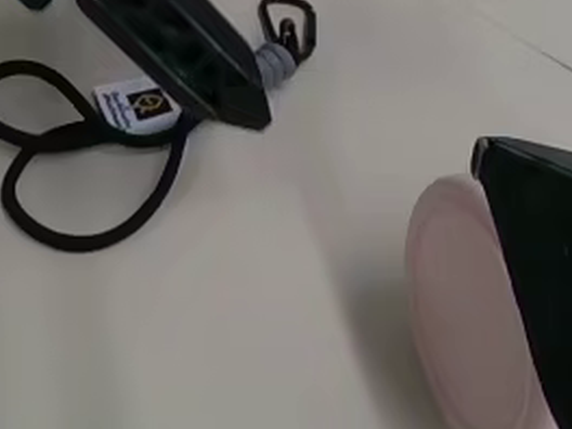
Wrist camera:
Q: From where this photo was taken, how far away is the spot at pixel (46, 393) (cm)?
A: Roughly 24.5 cm.
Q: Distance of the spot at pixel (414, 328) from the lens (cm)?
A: 26.8 cm, roughly.
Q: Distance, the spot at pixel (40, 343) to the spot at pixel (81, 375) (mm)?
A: ~16 mm
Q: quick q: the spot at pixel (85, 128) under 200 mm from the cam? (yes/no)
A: No.
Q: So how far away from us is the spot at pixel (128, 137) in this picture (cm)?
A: About 29.9 cm.
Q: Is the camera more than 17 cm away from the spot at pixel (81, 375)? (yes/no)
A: Yes.
